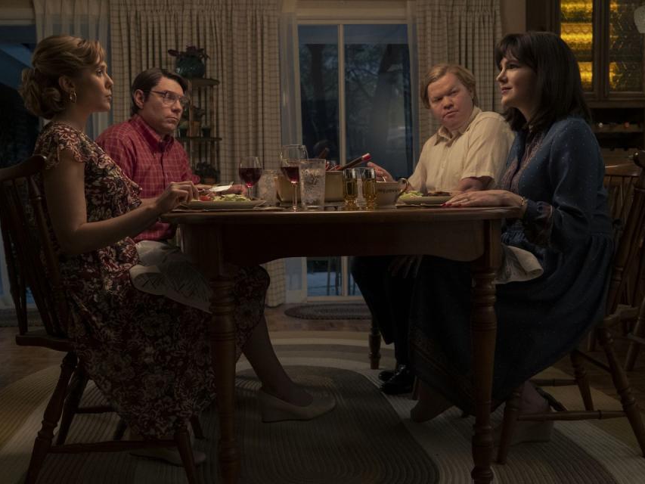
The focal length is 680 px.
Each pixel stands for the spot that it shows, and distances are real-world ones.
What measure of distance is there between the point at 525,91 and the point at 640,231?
1.68ft

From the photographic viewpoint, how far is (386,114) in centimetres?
544

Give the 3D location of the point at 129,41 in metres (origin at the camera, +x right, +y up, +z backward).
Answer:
(-1.32, 1.37, -4.62)

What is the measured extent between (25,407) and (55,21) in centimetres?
314

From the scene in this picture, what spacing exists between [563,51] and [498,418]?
1.17 metres

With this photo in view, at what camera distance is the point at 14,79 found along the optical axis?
18.4 ft

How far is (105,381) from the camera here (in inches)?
65.0

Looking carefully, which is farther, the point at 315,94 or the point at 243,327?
the point at 315,94

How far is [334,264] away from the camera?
540cm

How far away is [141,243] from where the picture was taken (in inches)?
75.9

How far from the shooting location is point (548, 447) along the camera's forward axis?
1.97 metres

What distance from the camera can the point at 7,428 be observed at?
2.23m

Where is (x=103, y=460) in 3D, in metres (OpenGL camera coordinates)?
(-0.63, -0.63, -1.94)

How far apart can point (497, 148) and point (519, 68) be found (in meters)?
0.56

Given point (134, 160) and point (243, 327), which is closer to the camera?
point (243, 327)

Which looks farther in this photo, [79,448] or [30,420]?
[30,420]

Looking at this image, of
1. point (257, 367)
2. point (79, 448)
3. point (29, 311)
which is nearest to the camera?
point (79, 448)

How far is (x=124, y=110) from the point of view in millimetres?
4626

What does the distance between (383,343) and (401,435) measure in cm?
141

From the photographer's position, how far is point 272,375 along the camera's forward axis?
7.14ft

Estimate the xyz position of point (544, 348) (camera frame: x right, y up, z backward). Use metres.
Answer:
(0.59, -0.28, -1.81)

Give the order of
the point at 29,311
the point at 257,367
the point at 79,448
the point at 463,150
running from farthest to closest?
the point at 29,311, the point at 463,150, the point at 257,367, the point at 79,448

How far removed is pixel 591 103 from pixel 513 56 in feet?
9.89
